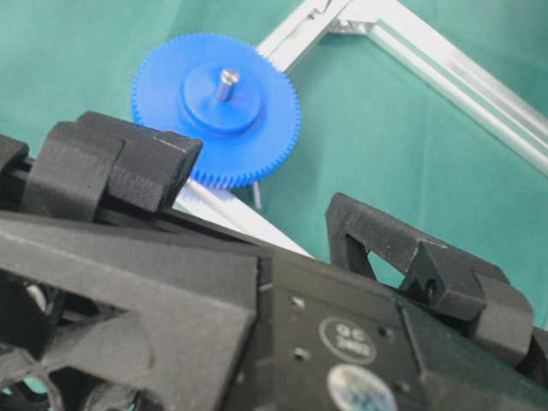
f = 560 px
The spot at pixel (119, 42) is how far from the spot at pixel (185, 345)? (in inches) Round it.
16
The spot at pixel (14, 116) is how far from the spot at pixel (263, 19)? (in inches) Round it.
8
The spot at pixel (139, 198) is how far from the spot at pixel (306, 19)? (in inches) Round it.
14
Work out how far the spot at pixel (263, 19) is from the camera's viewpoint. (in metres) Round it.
0.45
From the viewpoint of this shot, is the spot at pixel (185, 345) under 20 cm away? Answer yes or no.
yes
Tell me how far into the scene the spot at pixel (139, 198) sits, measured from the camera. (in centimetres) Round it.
13
